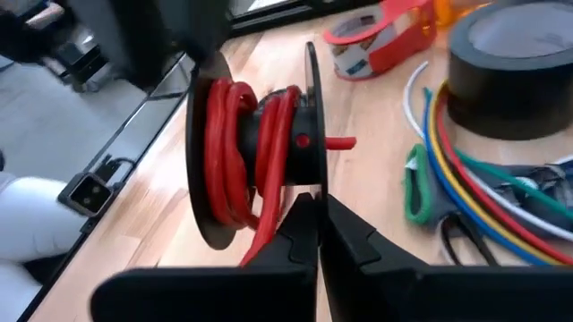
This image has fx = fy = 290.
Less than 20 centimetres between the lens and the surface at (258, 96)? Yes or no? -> no
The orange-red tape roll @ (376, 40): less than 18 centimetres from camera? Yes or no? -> no
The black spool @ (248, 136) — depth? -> 10.5 centimetres
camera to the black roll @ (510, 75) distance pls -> 20.8 centimetres
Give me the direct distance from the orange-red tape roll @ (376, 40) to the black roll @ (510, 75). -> 16.2 centimetres
